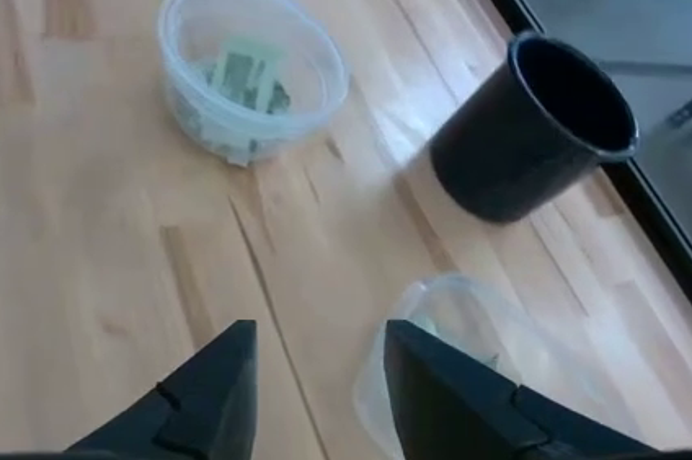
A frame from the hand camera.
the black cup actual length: 12.6 cm.
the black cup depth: 30.3 cm.
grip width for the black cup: 8.3 cm.
